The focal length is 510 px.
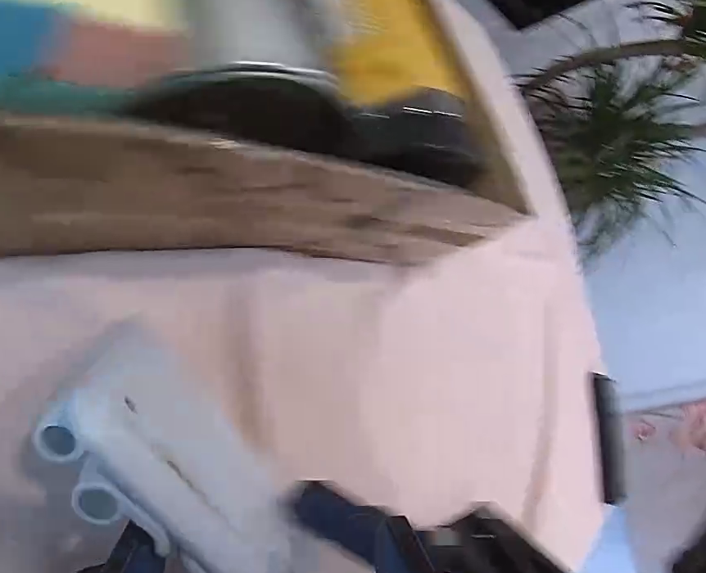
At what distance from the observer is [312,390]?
17.1 centimetres

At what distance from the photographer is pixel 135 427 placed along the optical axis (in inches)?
3.54

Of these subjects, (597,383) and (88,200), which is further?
(597,383)

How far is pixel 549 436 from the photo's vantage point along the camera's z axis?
0.362 meters

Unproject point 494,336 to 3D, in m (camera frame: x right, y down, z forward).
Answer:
(0.091, 0.030, 0.315)

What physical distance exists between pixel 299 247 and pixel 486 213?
0.071 meters

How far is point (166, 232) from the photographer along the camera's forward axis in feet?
0.430

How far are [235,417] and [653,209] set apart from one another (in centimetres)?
154.0

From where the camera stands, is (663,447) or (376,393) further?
(663,447)

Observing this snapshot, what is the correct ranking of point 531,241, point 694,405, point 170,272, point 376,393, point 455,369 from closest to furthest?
point 170,272 → point 376,393 → point 455,369 → point 531,241 → point 694,405

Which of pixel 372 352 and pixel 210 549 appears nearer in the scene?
pixel 210 549

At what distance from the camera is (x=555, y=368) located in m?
0.415

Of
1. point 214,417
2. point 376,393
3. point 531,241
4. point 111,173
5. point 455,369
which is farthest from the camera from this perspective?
point 531,241

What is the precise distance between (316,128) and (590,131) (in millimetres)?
1246

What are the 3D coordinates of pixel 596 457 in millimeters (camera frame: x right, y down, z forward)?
(274, 171, 484)

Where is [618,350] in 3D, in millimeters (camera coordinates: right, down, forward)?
(877, 168, 1483)

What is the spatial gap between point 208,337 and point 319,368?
0.155 feet

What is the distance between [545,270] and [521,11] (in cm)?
83.1

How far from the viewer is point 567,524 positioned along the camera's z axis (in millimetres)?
361

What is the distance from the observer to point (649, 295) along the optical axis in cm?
139.4

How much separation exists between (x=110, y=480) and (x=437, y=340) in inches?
7.51

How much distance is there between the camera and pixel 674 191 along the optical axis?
1.237 m

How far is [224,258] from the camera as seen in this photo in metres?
0.159
